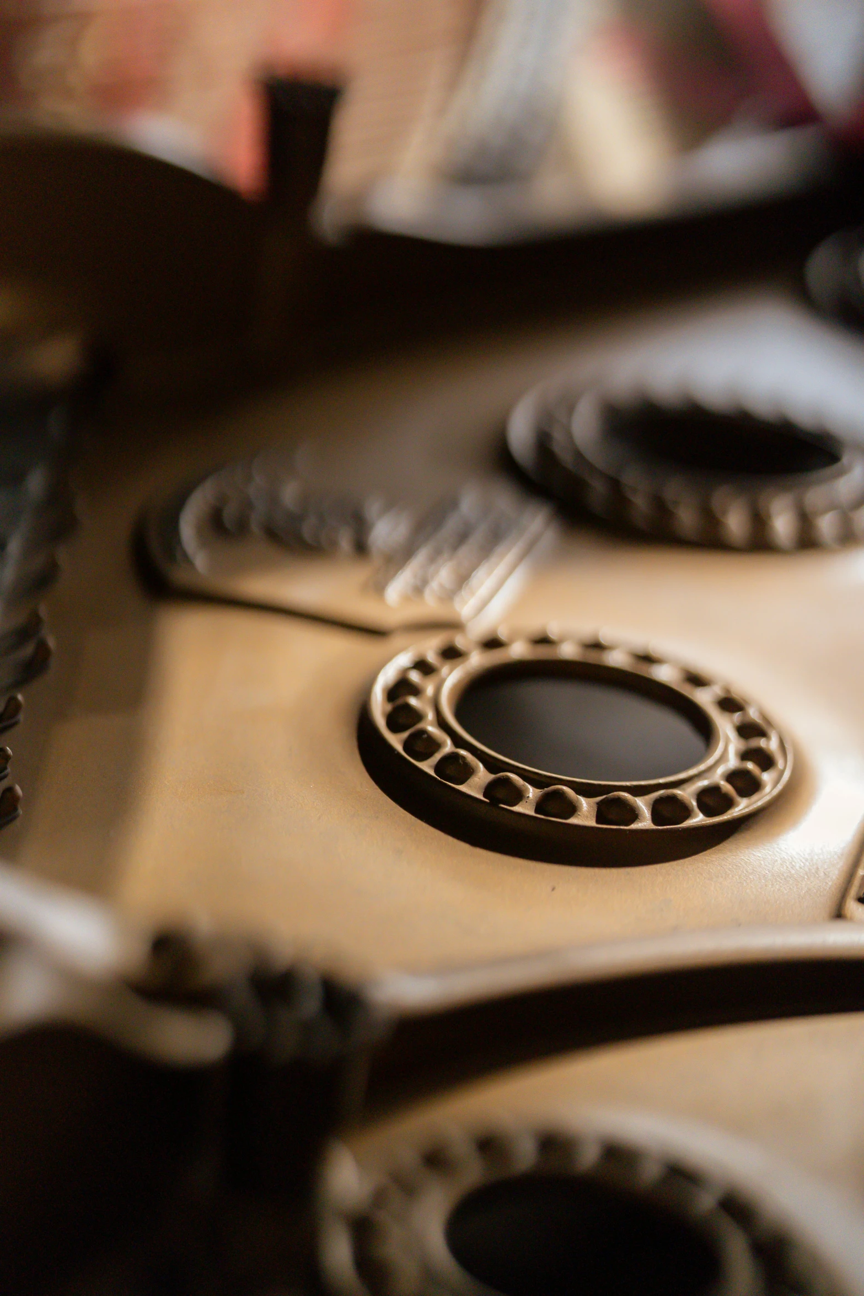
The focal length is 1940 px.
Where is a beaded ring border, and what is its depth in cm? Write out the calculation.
Pixel: (554, 796)
Edge pixels: (368, 702), (788, 772)
Size in pixels = √((788 − 368)² + (772 − 702)²) = 426 px
True size ≈ 9.2 cm
Distance = focal length × true size / size in pixels = 1940 × 9.2 / 426 = 41.9 cm
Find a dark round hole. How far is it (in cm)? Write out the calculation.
Pixel: (578, 726)
Edge pixels: (459, 702), (705, 752)
Size in pixels = √((705 − 459)² + (752 − 702)²) = 251 px
True size ≈ 5.6 cm
Distance = focal length × true size / size in pixels = 1940 × 5.6 / 251 = 43.3 cm
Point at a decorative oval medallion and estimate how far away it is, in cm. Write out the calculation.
Pixel: (568, 746)
Edge pixels: (365, 719), (785, 774)
Size in pixels = √((785 − 365)² + (774 − 719)²) = 424 px
True size ≈ 9.3 cm
Distance = focal length × true size / size in pixels = 1940 × 9.3 / 424 = 42.6 cm
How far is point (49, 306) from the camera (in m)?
0.556
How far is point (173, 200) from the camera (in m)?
0.567
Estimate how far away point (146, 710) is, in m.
0.426
